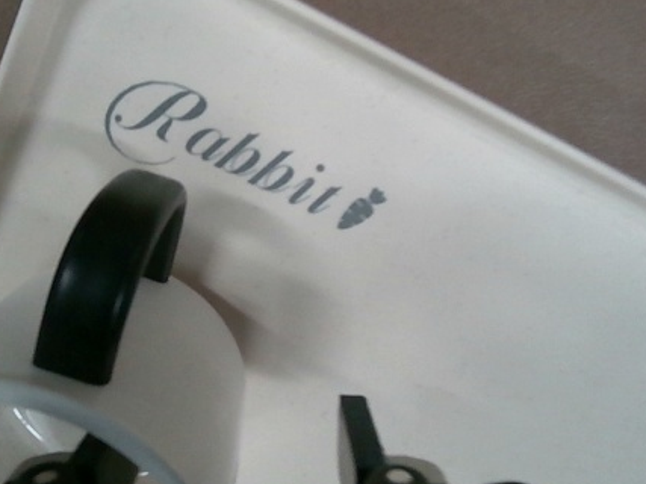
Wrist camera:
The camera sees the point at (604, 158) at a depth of 18.3 cm.
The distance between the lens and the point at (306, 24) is 16.3 cm.
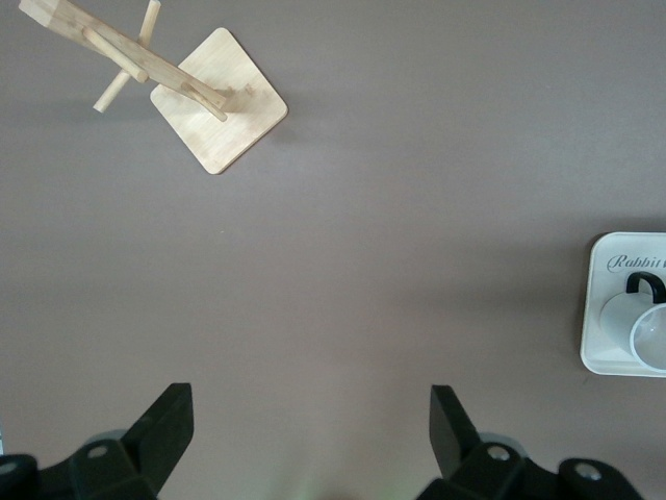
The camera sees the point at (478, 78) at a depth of 58.1 cm.
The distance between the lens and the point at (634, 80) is 56.1 cm.
